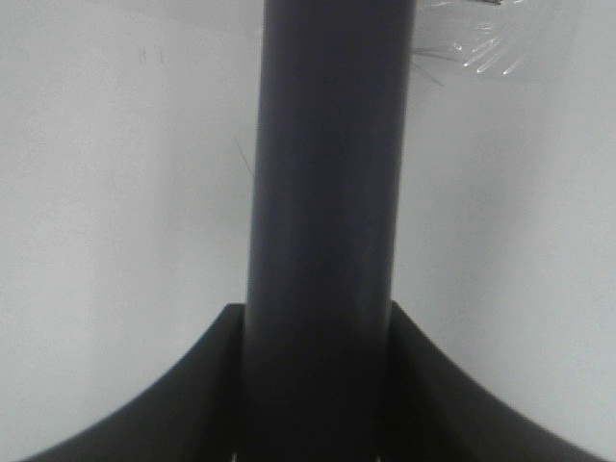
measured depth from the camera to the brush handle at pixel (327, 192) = 8.7 cm.
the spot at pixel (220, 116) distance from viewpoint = 20.5 cm.
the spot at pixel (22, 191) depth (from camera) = 19.6 cm.
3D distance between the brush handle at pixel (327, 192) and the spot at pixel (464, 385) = 4.0 cm.
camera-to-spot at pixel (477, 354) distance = 25.9 cm.
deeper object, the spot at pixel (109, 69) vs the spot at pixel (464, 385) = The spot at pixel (109, 69).
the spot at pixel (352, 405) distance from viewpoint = 8.9 cm.
